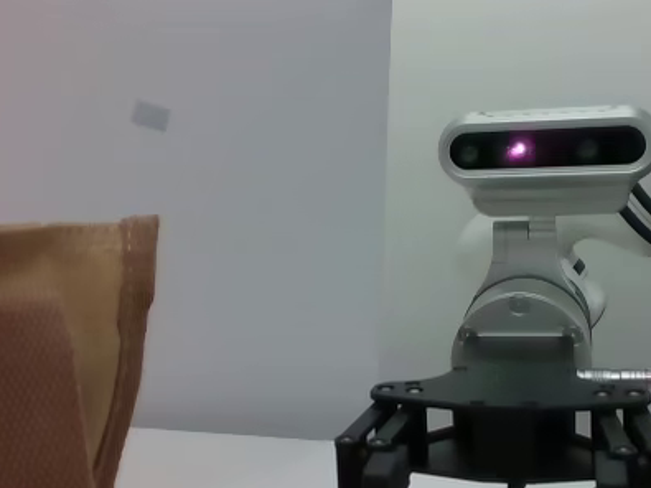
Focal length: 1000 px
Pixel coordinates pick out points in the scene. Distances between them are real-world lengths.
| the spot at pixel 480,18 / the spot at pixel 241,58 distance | 123 centimeters. |
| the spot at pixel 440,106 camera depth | 199 centimeters. |
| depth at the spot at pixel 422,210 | 202 centimeters. |
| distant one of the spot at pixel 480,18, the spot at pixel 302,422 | The spot at pixel 480,18. |
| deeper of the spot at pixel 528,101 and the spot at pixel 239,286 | The spot at pixel 528,101. |
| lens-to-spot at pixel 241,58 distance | 83 centimeters. |
